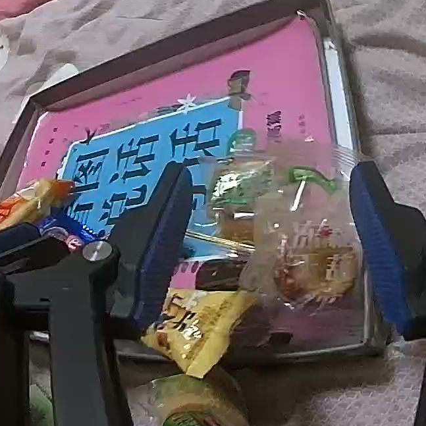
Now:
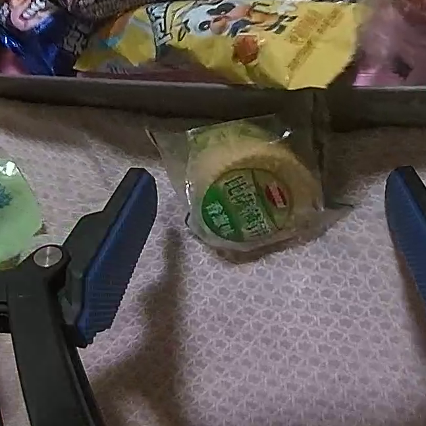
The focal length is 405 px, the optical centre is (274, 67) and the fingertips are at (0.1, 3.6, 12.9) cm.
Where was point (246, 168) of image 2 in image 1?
[185, 411]
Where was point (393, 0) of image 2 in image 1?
[268, 288]
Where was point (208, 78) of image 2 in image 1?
[154, 350]
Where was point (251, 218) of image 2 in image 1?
out of view
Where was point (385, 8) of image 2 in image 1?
[265, 293]
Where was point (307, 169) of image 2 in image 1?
[229, 408]
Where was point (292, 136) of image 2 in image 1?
[211, 390]
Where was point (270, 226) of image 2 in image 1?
out of view
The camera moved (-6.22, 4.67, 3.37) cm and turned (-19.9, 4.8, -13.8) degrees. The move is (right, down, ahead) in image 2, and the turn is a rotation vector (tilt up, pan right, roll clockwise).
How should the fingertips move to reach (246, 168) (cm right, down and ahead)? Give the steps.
In image 1: (185, 411)
Lens distortion: too large to triangulate
Depth ≈ 10.8 cm
Right of the camera = (x − centre x) × depth / focal length = (246 − 274) × 10.8 / 405 = -0.7 cm
Down from the camera = (y − centre y) × depth / focal length = (168 − 67) × 10.8 / 405 = 2.7 cm
Offset = (right, down, depth) − fingertips = (-0.7, 2.7, 10.8) − (0.1, 3.6, 12.9) = (-0.8, -0.9, -2.1) cm
Between the fingers? maybe
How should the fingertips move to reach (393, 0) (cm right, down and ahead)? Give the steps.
In image 1: (268, 288)
Lens distortion: noticeable, but triangulation still works here
With the camera's turn undone = (268, 288) rotated by (19.9, -4.8, 13.8) degrees = (205, 121)
Parallax in x = 205 − 393 = -188 px
Pixels from centre = 205 − 274 = -69 px
Depth = (focal length × move right − pixels from centre × move ahead) / parallax = (405 × (-6.22) − (-69) × 3.37) / (-188) = (-2519.1 − (-232.53)) / (-188) = -2286.57 / (-188) = 12.2 cm
Right of the camera = (x − centre x) × depth / focal length = (393 − 274) × 12.2 / 405 = 3.6 cm
Down from the camera = (y − centre y) × depth / focal length = (0 − 67) × 12.2 / 405 = -2.0 cm
Offset = (right, down, depth) − fingertips = (3.6, -2.0, 12.2) − (0.1, 3.6, 12.9) = (3.5, -5.6, -0.7) cm
Between the fingers? no
